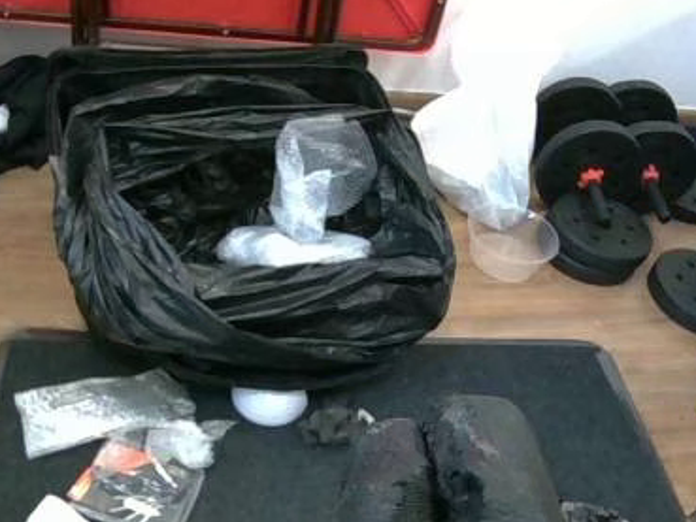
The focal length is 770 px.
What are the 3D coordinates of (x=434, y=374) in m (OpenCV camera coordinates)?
(0.122, 0.157, 1.045)

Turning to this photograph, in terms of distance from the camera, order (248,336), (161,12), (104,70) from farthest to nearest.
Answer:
(161,12) → (104,70) → (248,336)

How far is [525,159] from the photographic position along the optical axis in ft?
4.208

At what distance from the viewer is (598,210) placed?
127.4cm

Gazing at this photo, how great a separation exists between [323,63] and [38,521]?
26.20 inches

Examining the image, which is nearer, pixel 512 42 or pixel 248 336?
pixel 248 336

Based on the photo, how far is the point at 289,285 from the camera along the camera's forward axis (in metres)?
0.870

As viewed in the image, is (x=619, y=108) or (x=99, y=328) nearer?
(x=99, y=328)

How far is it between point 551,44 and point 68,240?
0.874m

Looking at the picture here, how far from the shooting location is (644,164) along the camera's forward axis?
1.325m

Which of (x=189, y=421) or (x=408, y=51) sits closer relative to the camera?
(x=189, y=421)

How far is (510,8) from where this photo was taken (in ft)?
4.516

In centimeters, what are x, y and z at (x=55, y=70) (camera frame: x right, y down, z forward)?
(-35.4, -23.0, 95.8)

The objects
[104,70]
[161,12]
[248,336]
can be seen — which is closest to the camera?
[248,336]

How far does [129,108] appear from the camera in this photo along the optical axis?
0.930 metres

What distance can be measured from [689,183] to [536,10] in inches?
16.61

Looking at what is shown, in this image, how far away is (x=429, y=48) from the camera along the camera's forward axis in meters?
1.342

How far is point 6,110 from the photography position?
121.7cm

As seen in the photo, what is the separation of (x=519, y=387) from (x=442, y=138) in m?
0.482

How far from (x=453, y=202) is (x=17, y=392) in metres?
0.770

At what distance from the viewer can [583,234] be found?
125.5 centimetres

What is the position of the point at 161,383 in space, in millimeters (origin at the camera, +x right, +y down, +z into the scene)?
(-227, 151, 934)

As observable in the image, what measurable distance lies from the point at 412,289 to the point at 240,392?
0.244 metres
